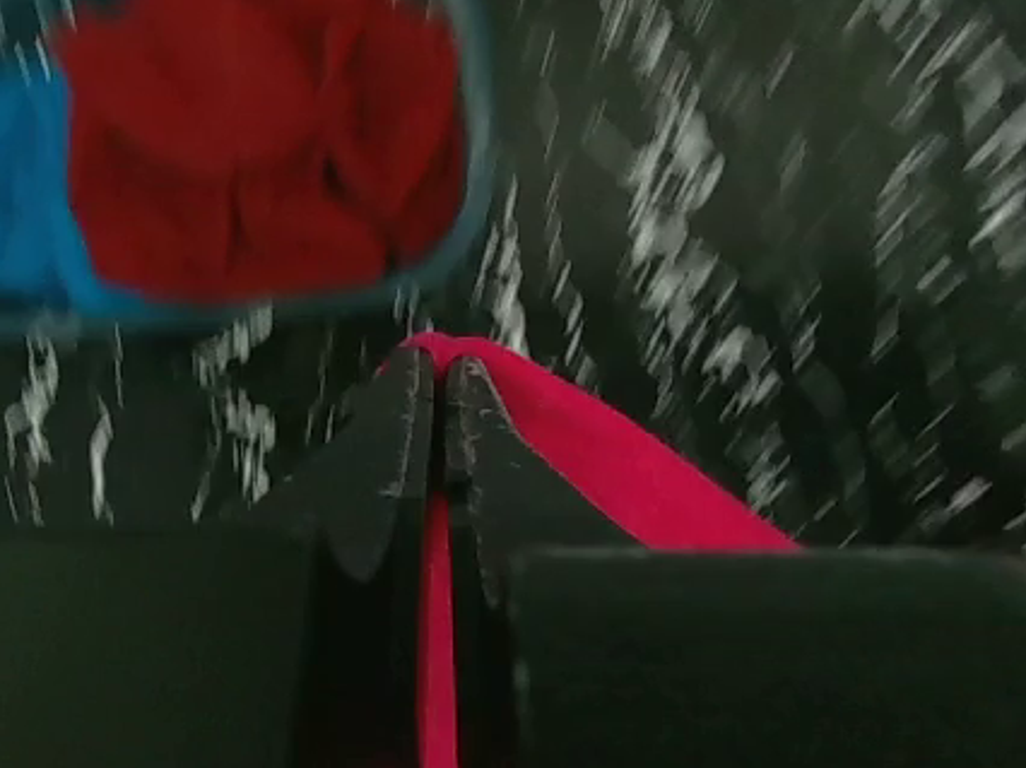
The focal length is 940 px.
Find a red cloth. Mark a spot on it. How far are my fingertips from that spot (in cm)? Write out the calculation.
Where the fingertips would meet: at (444, 371), depth ≈ 14.9 cm
Red cloth: at (268, 131), depth ≈ 52.5 cm
Ahead = object depth − fingertip depth = 52.5 − 14.9 = 37.6 cm
Right of the fingertips ≈ -10.3 cm
Down from the fingertips ≈ -8.5 cm
Straight-line distance = √(ahead² + right² + down²) = √(37.6² + (-10.3)² + (-8.5)²) = 39.9 cm
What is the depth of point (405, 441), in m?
0.102
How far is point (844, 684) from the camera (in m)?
0.030
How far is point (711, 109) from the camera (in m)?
0.665
